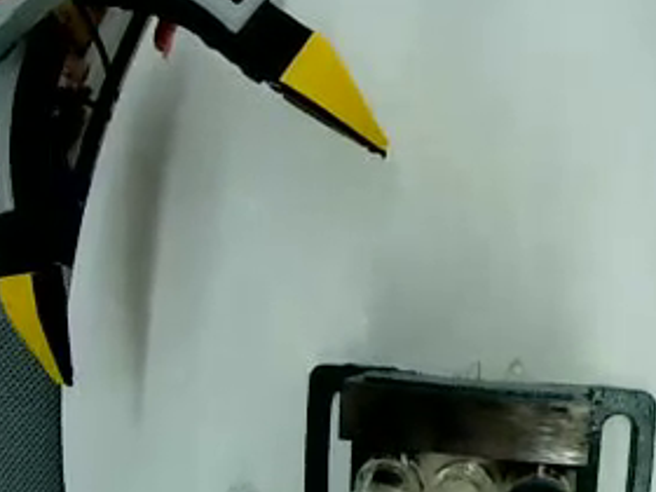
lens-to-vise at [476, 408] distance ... 136 mm
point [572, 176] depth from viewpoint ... 181 mm
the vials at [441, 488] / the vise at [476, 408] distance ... 27 mm
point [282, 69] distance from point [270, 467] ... 160 mm
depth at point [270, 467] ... 205 mm
